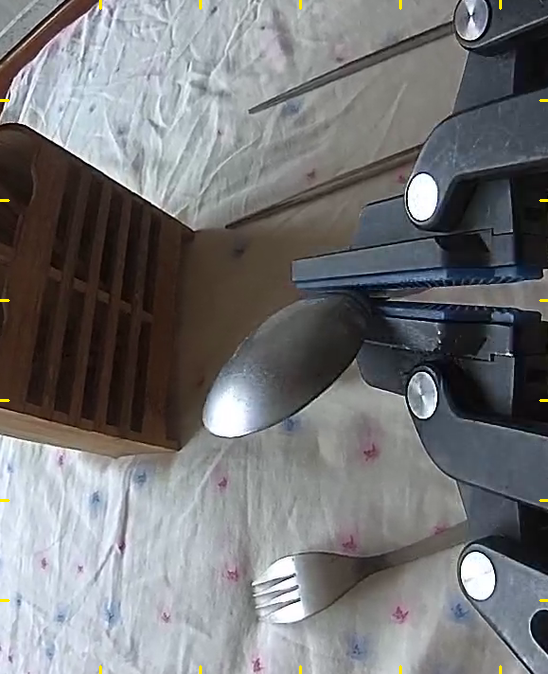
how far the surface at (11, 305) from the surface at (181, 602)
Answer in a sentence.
My estimate is 16.7 cm.
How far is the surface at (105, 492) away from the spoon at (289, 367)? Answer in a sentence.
The distance is about 26.7 cm.
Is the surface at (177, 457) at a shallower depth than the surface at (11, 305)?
no
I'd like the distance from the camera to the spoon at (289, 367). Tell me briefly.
Depth: 9.5 cm.
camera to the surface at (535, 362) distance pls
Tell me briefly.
About 7.8 cm from the camera.
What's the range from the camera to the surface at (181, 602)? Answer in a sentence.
It's 26.9 cm away.
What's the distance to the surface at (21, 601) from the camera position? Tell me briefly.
Close to 34.1 cm.
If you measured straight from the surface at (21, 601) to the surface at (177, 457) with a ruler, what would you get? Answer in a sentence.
My estimate is 16.8 cm.
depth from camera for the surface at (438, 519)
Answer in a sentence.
It's 21.4 cm away.
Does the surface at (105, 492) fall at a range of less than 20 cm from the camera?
no
